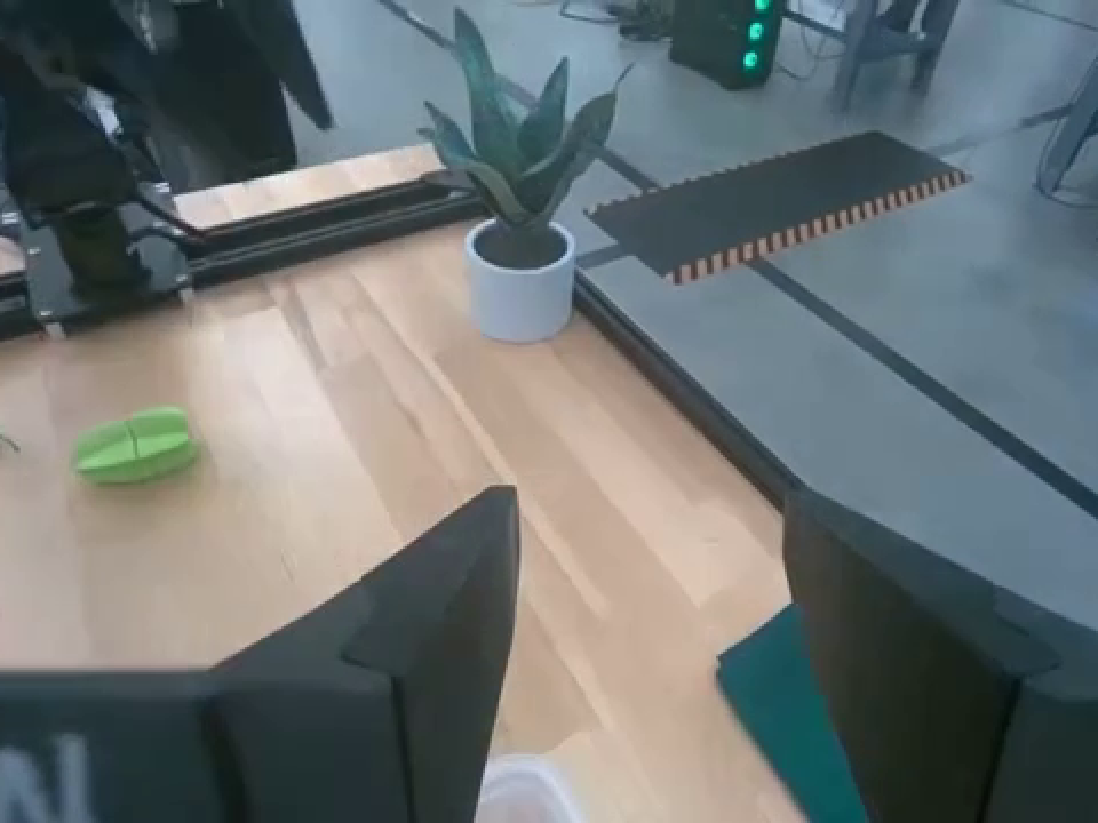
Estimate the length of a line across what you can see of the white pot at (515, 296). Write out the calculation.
True size: about 8.9 cm
Edges: (470, 280), (573, 283)
Size in the image = sqrt((573 - 470)^2 + (283 - 280)^2) = 103 px
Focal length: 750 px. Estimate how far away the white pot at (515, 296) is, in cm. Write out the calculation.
Depth = focal length * true size / size in the image = 750 * 8.9 / 103 = 64.8 cm
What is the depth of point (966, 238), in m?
2.63
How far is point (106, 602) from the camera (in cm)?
45.8
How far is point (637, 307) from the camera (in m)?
2.22
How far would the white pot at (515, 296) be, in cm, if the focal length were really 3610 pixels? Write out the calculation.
Depth = focal length * true size / size in the image = 3610 * 8.9 / 103 = 311.9 cm
